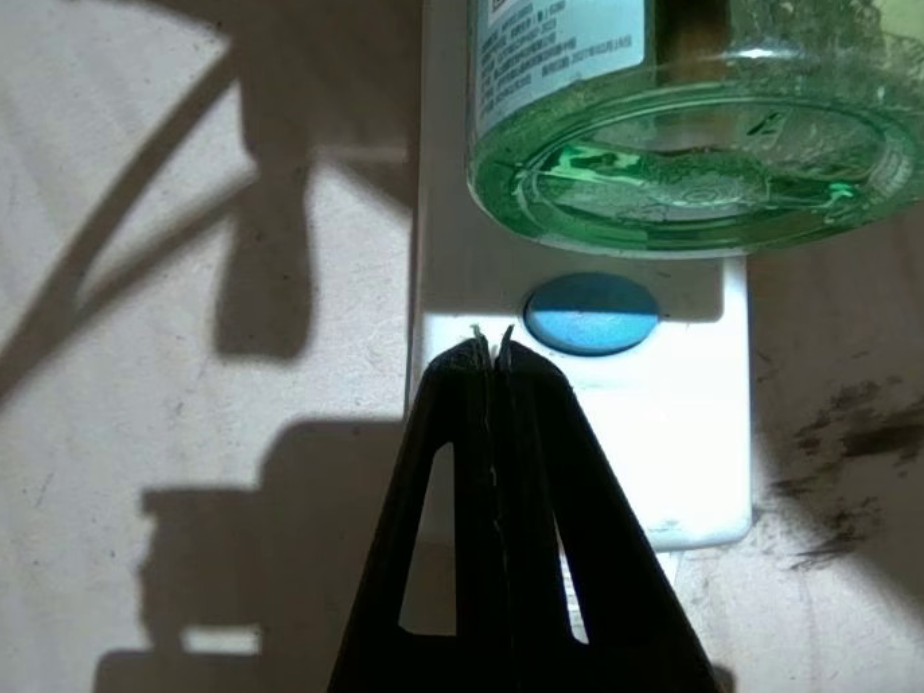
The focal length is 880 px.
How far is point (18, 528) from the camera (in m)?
0.17
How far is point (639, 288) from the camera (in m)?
0.14
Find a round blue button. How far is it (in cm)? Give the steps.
Position in the image: (592, 314)
Endpoints: (521, 314), (659, 314)
Apparent span = 659 − 521 = 138 px
Real span ≈ 2.3 cm
Depth = focal length × real span ÷ apparent span = 880 × 2.3 ÷ 138 = 14.7 cm
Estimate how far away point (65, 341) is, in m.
0.17
